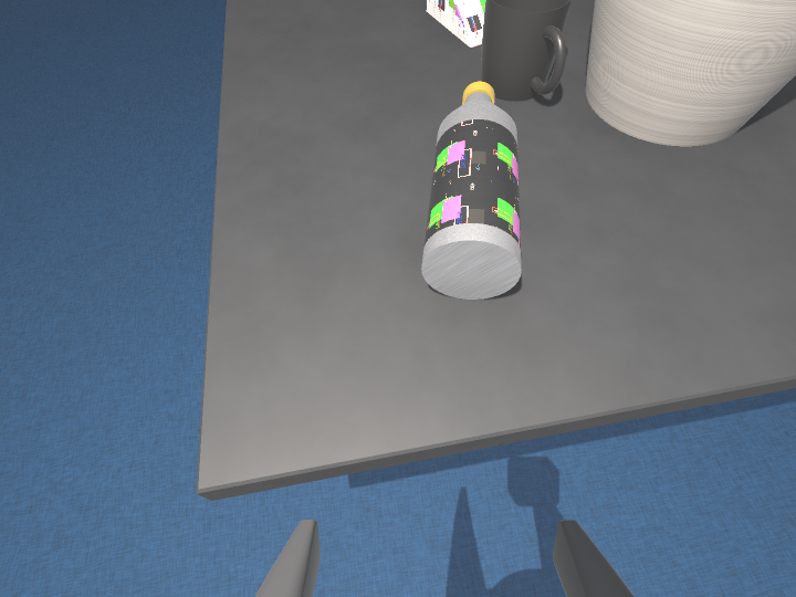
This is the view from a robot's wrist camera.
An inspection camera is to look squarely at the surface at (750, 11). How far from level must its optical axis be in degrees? 8
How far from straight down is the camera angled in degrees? 33
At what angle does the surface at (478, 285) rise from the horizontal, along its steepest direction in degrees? 90
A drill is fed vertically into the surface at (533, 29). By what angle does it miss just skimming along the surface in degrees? 1
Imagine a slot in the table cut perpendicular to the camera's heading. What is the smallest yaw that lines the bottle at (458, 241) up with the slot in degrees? 83
